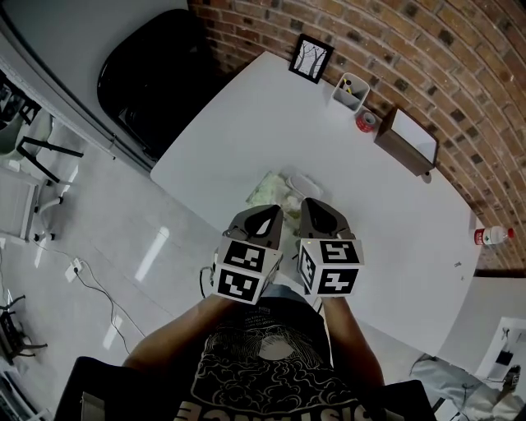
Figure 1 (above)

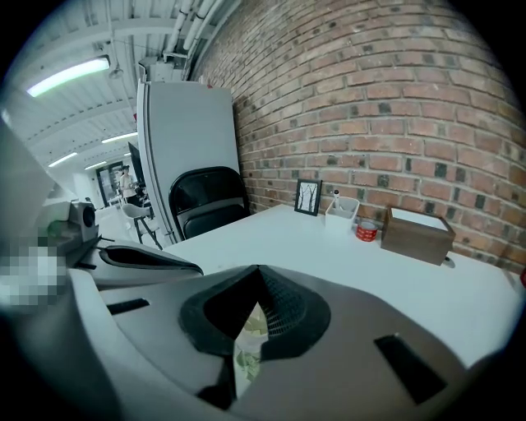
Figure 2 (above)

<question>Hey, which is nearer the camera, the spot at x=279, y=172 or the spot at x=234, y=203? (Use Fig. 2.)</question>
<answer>Between the spot at x=234, y=203 and the spot at x=279, y=172, the nearer to the camera turns out to be the spot at x=279, y=172.</answer>
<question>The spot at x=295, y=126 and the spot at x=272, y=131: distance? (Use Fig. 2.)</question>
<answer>The distance of the spot at x=295, y=126 from the spot at x=272, y=131 is about 14.4 centimetres.</answer>
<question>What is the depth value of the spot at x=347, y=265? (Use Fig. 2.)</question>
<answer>The camera's distance to the spot at x=347, y=265 comes out to 24.4 centimetres.</answer>
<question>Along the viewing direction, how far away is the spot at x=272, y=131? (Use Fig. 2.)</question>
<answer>By my estimate, the spot at x=272, y=131 is 59.3 centimetres from the camera.</answer>
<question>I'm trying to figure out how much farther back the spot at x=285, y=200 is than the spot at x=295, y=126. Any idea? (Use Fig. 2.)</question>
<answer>Along the optical axis, the spot at x=285, y=200 is offset behind the spot at x=295, y=126 by 18.1 centimetres.</answer>
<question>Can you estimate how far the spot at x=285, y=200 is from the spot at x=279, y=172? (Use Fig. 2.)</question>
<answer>Measured in 3D, the distance from the spot at x=279, y=172 to the spot at x=285, y=200 is 15.0 centimetres.</answer>
